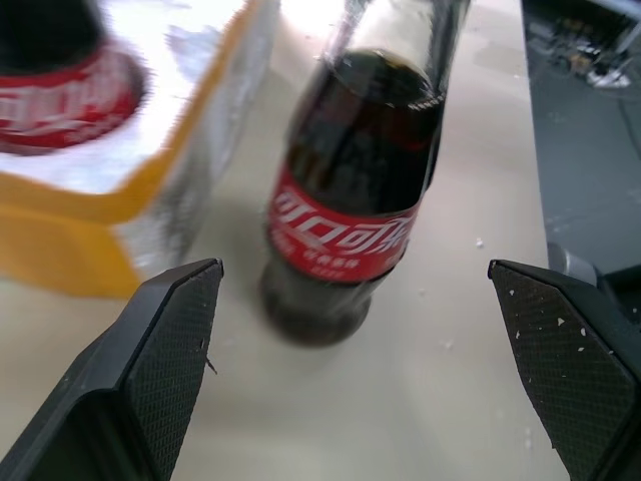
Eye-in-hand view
Prompt: What distance is the spot at pixel x=348, y=172 from the camera at?
Options: 6 cm | 11 cm
Response: 11 cm

Prompt: I'm trying to figure out how much farther back the spot at pixel x=205, y=105 is than the spot at pixel x=540, y=341. Any idea?
Options: 18 cm | 9 cm
Response: 9 cm

Prompt: The spot at pixel x=348, y=172 to the spot at pixel x=540, y=341, how far?
Options: 12 cm | 3 cm | 2 cm | 6 cm
Response: 6 cm

Prompt: I need to know if the spot at pixel x=83, y=187 is closer than 5.3 cm to the camera.
Options: Yes | No
Response: No

Prompt: Is the gap between the camera and the spot at pixel x=203, y=315 smaller than 20 cm?
Options: No | Yes
Response: Yes

Prompt: distance from camera to the spot at pixel x=592, y=356?
Options: 11 cm | 19 cm | 34 cm | 6 cm
Response: 6 cm

